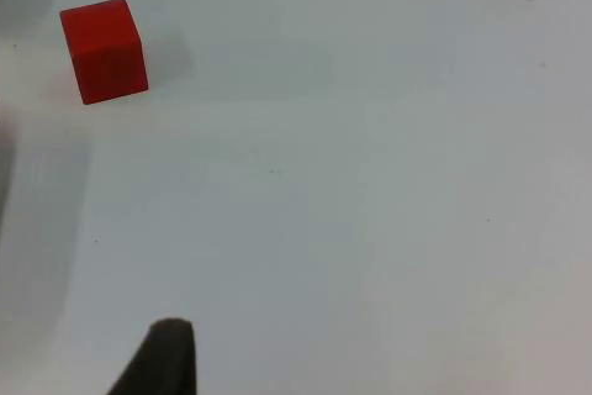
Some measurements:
grip width for the red cube (cm): 4.8
real length of the red cube (cm): 6.8
